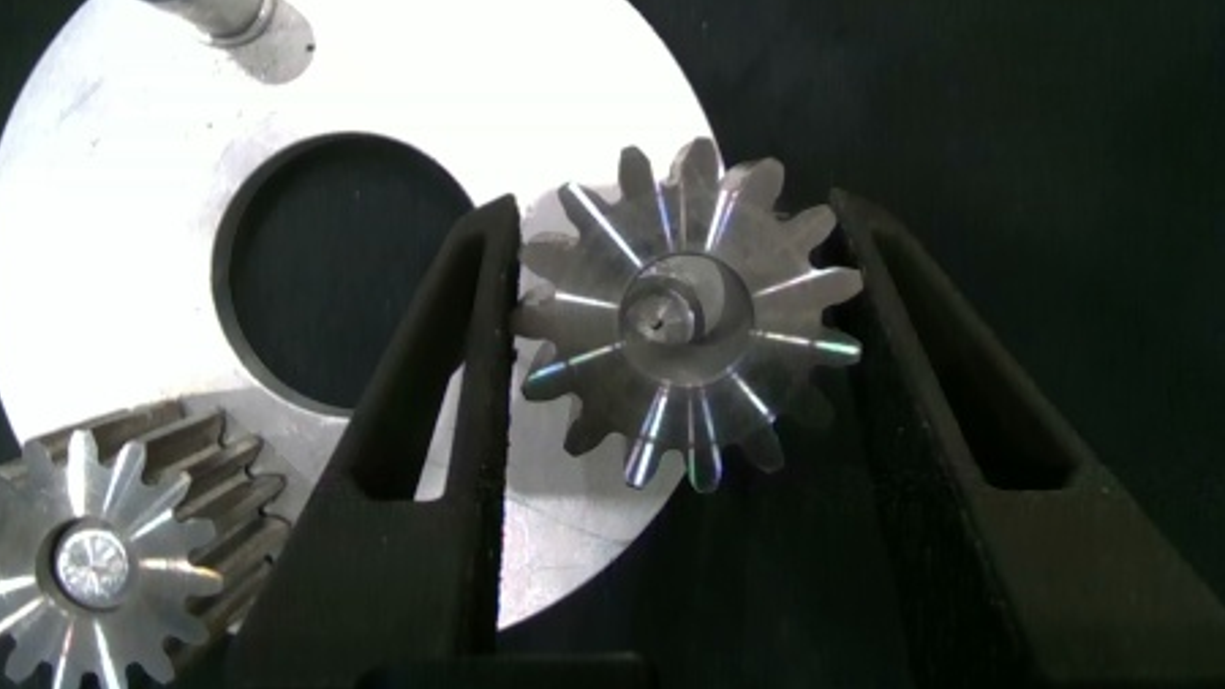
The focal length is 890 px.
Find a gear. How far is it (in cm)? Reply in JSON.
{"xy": [676, 322], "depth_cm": 10.0}
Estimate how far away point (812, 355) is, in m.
0.100
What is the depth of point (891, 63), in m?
0.156
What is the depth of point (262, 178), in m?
0.158
